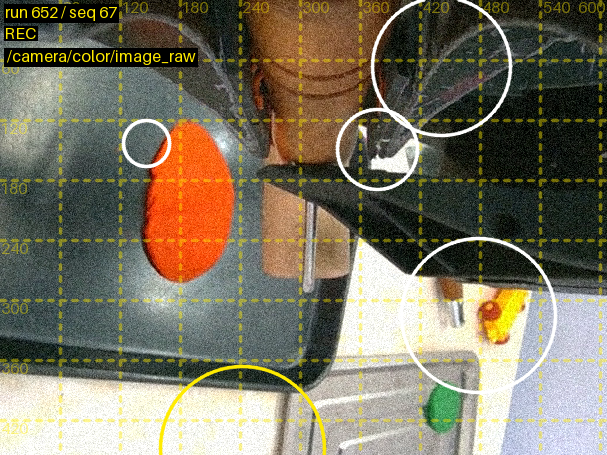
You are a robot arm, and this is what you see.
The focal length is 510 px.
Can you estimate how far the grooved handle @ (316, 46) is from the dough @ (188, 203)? ~30.5 cm
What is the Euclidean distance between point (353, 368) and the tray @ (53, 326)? ~29.6 cm
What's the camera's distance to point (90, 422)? ~32.8 cm
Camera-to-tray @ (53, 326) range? ~31.0 cm
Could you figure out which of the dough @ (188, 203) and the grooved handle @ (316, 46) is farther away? the dough
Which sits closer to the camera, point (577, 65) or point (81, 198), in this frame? point (577, 65)
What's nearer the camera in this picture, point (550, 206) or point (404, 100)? point (404, 100)
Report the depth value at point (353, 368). ~51.0 cm
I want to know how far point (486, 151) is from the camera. ~19.3 cm
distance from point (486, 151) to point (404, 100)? ~11.0 cm
